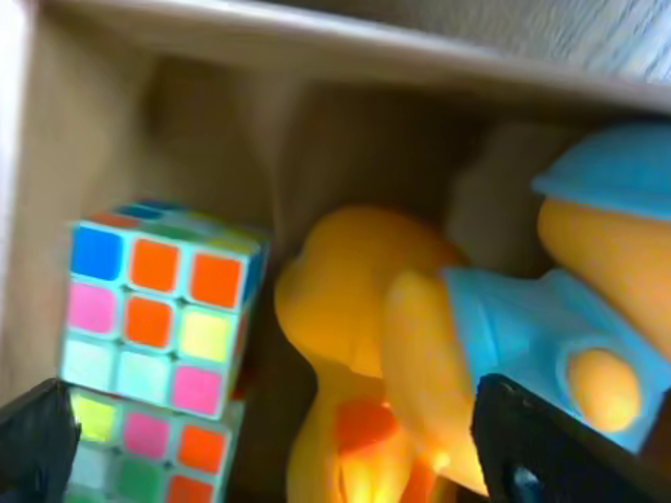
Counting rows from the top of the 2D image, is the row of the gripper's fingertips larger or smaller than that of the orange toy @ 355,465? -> smaller
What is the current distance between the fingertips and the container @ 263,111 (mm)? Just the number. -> 131
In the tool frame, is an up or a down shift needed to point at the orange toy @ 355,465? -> down
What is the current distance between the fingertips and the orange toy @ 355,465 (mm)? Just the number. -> 62
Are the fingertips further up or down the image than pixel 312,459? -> up
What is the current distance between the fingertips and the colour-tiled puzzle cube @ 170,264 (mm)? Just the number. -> 72
